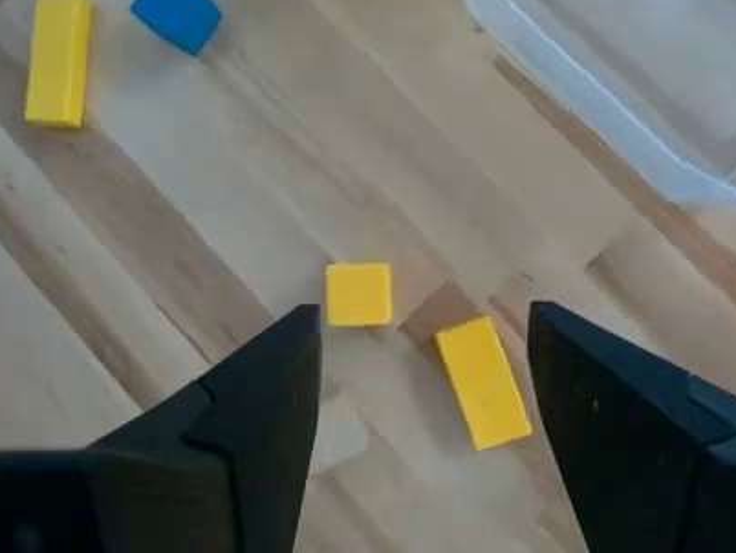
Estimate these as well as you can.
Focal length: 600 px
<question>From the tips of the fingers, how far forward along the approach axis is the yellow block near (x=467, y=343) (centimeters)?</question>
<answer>16.1</answer>
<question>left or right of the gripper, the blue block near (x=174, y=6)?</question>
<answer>left</answer>
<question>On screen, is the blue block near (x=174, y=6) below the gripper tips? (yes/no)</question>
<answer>no</answer>
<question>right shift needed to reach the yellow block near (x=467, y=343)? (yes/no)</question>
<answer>yes</answer>
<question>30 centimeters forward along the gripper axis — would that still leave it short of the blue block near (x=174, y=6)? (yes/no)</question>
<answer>no</answer>
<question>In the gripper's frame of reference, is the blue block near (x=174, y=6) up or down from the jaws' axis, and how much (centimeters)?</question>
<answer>up 5.4</answer>
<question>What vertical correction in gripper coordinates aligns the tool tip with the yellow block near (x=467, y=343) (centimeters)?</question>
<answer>down 10.4</answer>
